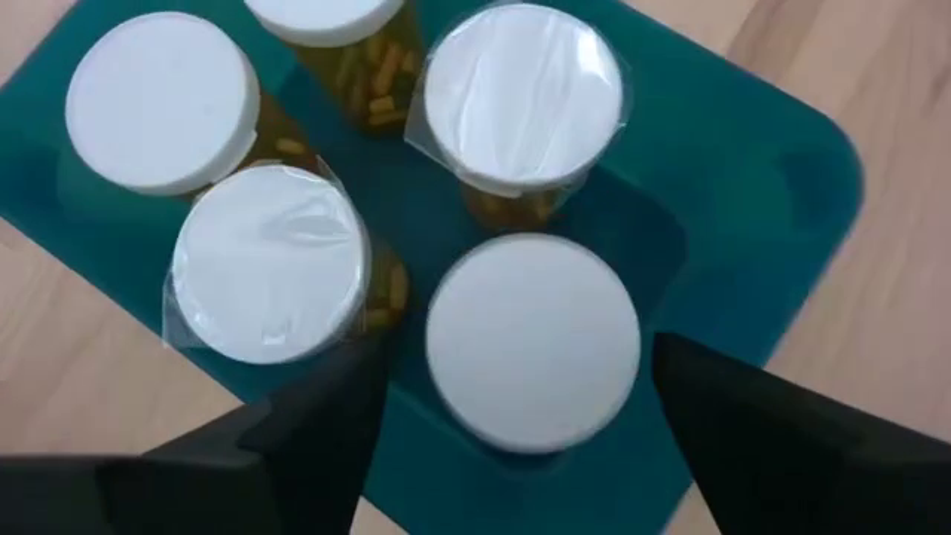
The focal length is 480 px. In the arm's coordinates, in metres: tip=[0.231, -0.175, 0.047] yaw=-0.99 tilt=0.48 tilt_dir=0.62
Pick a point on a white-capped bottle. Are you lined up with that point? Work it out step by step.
White-capped bottle: pixel (532, 341)
Where the gripper would land: (523, 356)
Error right in the picture ~ 0.000 m
Error up in the picture ~ 0.004 m
Picture right, in the arm's axes = (cos(yaw), sin(yaw)) = (cos(-0.99), sin(-0.99)) = (0.549, -0.836)
Picture up, in the arm's axes = (-sin(yaw), cos(yaw)) = (0.836, 0.549)
Move = error right * picture right + error up * picture up = 0.000 * (0.549, -0.836) + 0.004 * (0.836, 0.549) = (0.003, 0.002) m
Goal = tip + move = (0.231, -0.175) + (0.003, 0.002) = (0.234, -0.173) m
Distance to move = sqrt(0.003**2 + 0.002**2) = 0.004 m
Lined up (within 0.02 m)? 0.004 < 0.02, so yes
